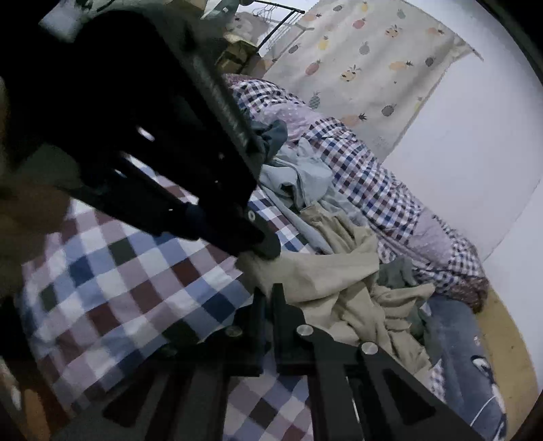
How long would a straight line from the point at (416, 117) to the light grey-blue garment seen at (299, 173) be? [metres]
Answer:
1.166 metres
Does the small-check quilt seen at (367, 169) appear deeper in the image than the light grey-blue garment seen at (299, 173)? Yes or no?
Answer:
yes
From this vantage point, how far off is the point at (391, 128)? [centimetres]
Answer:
101.9 centimetres
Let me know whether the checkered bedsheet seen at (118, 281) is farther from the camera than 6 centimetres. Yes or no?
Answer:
yes
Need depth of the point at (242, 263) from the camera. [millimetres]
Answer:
129 millimetres
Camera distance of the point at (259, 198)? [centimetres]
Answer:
39.7 centimetres
